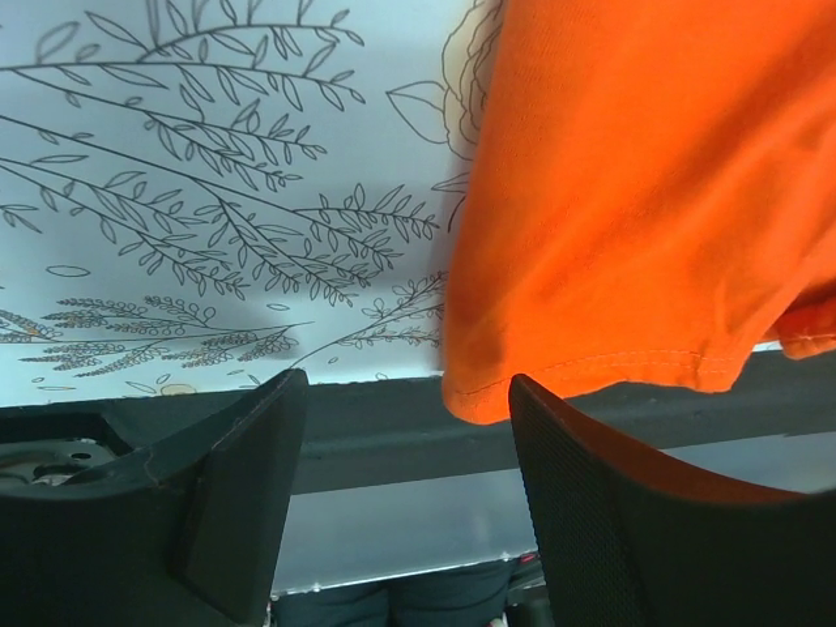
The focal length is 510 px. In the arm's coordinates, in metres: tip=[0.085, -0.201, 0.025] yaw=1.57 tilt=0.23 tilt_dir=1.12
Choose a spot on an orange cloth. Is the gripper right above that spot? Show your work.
Orange cloth: pixel (648, 225)
Where the gripper would land: (393, 338)
Gap right in the picture ≈ 0.064 m
Gap up in the picture ≈ 0.042 m
Picture right, in the arm's axes = (cos(yaw), sin(yaw)) = (cos(1.57), sin(1.57)) = (0.001, 1.000)
Picture up, in the arm's axes = (-sin(yaw), cos(yaw)) = (-1.000, 0.001)
Move = gap right * picture right + gap up * picture up = 0.064 * (0.001, 1.000) + 0.042 * (-1.000, 0.001) = (-0.042, 0.064) m
Target = tip + move = (0.085, -0.201) + (-0.042, 0.064) = (0.043, -0.137) m
Length of the move = sqrt((-0.042)^2 + 0.064^2) = 0.077 m
Lined up (within 0.02 m)? 0.077 >= 0.02, so no
